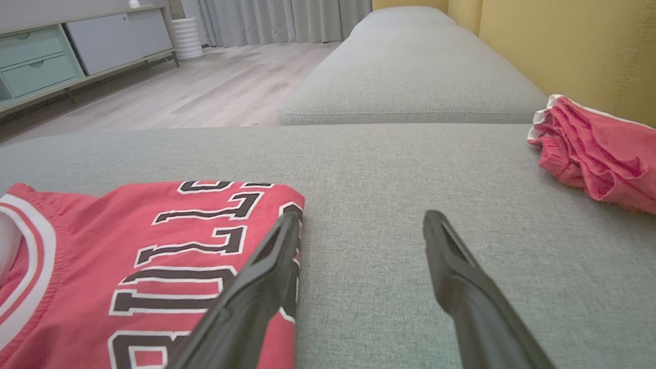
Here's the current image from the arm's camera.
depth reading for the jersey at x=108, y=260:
19.0 centimetres
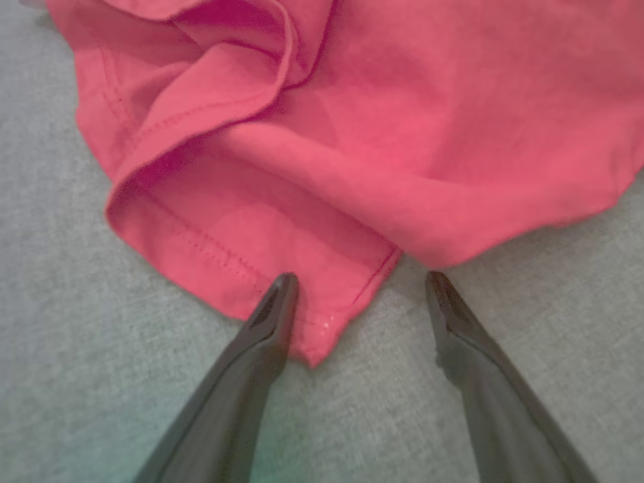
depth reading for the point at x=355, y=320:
9.5 centimetres
